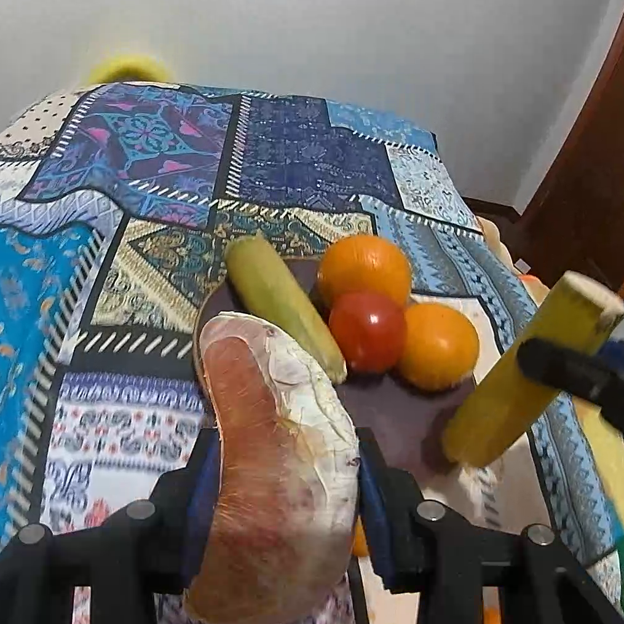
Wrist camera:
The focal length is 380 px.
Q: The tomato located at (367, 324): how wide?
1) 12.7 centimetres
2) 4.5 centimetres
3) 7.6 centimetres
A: 2
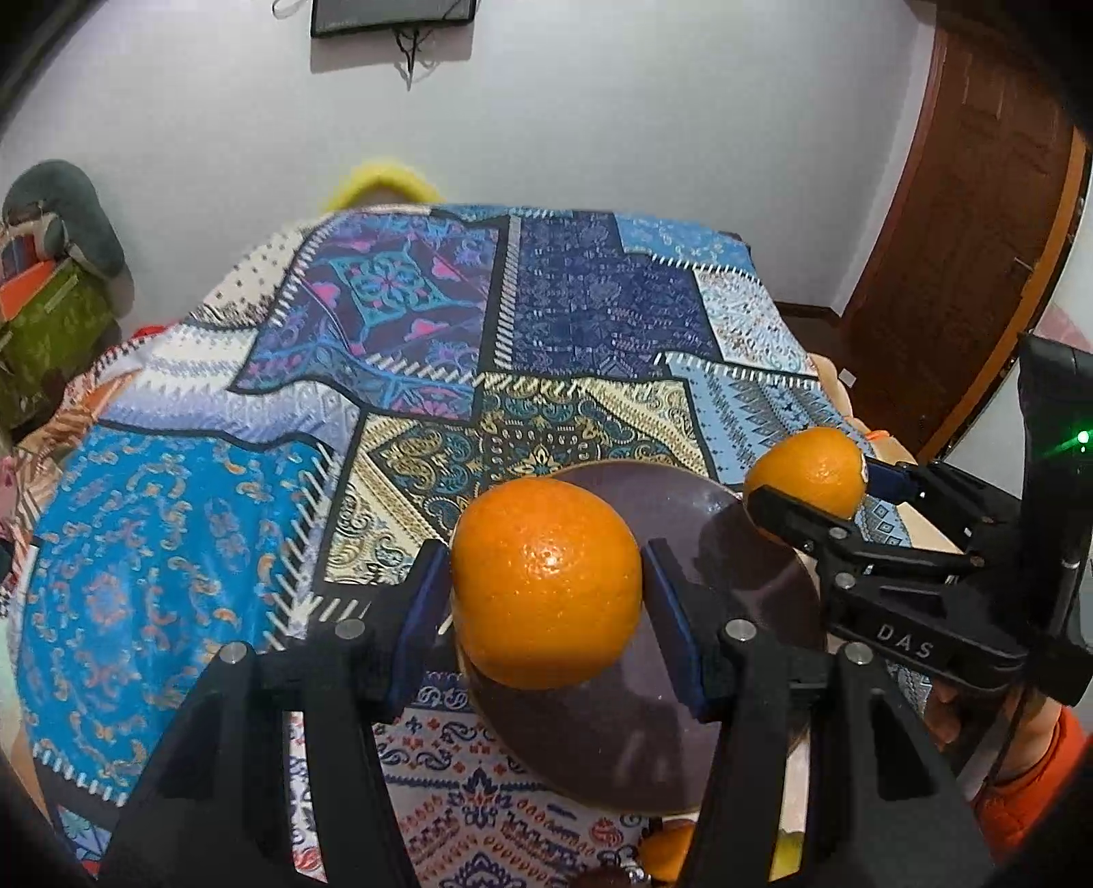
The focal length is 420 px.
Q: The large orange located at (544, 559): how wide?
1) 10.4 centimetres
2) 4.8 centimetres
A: 2
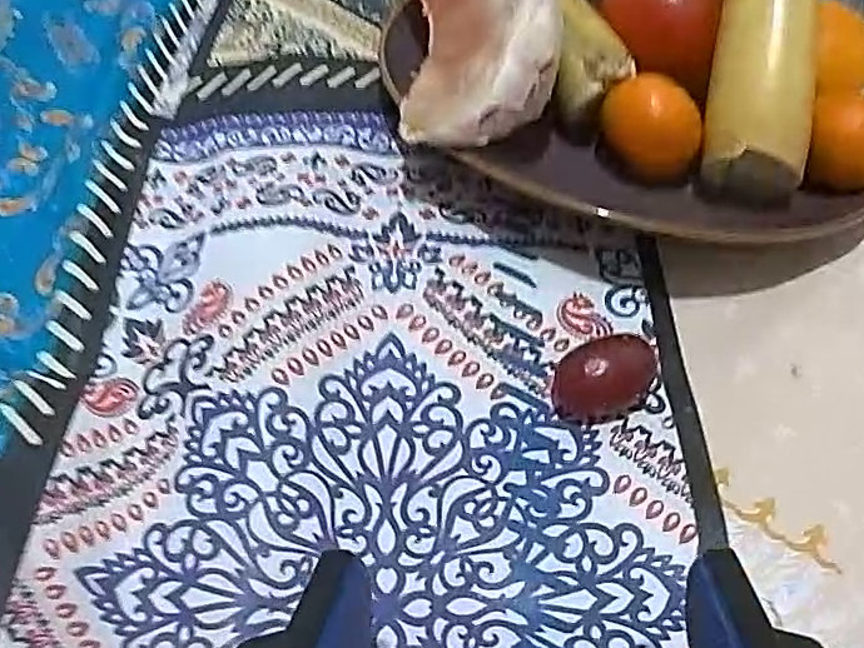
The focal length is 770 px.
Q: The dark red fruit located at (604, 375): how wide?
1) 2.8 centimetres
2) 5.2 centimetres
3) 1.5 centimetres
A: 1
